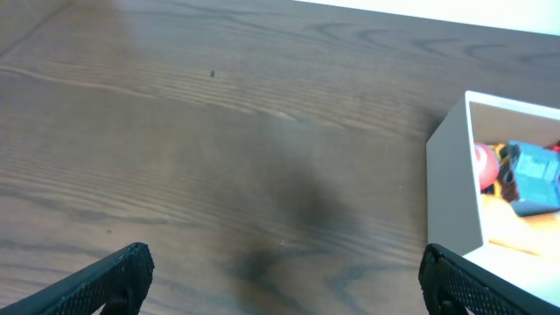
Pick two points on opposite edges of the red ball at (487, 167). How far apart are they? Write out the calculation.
True size ≈ 4.6 cm
Edges: (486, 146), (488, 187)
Size in the image = √((488 - 486)² + (187 - 146)²) = 41 px
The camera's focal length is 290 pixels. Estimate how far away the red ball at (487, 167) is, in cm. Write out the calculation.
Depth = focal length × true size / size in the image = 290 × 4.6 / 41 = 32.5 cm
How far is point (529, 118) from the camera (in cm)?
32.1
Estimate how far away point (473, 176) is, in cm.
26.1
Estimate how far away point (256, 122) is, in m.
0.415
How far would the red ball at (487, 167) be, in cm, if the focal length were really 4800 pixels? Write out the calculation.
Depth = focal length × true size / size in the image = 4800 × 4.6 / 41 = 538.5 cm
